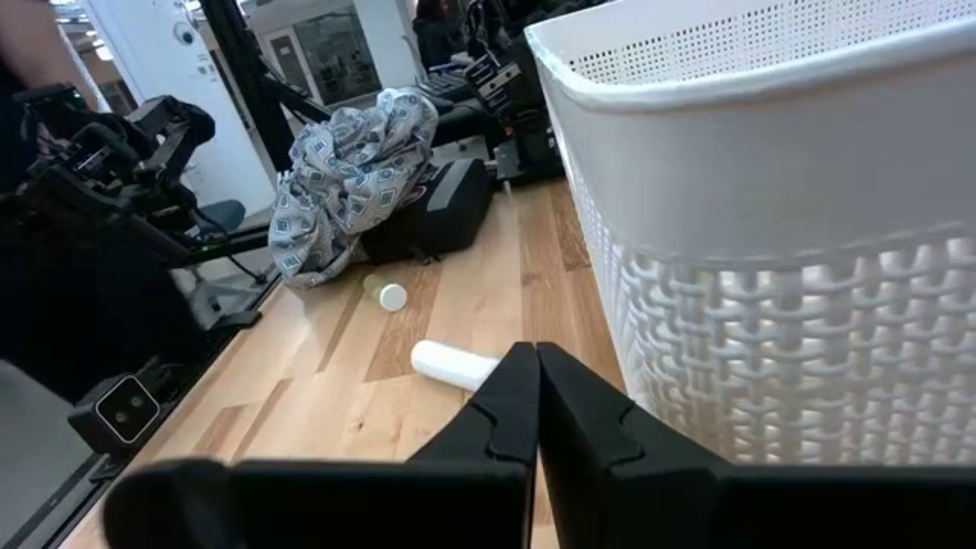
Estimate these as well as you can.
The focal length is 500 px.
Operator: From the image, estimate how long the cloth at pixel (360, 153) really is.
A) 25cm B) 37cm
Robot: A
